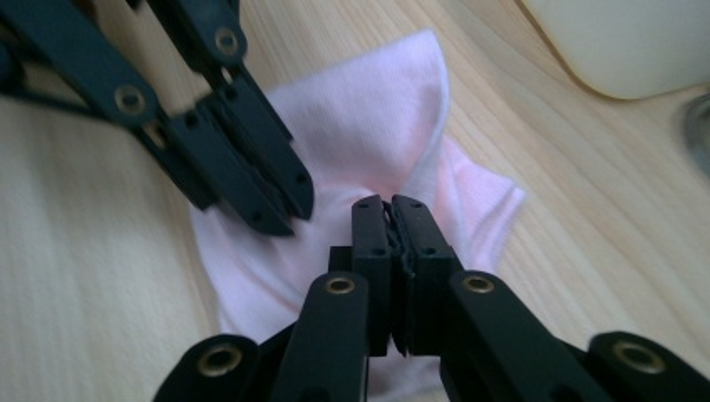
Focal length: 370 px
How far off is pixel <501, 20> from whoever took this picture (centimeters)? 18.0 cm
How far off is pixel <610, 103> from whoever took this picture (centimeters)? 16.6 cm
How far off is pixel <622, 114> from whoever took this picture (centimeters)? 16.5 cm
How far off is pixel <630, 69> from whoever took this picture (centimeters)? 14.9 cm
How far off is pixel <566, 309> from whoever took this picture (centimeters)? 12.2 cm
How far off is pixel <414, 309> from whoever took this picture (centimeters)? 6.6 cm
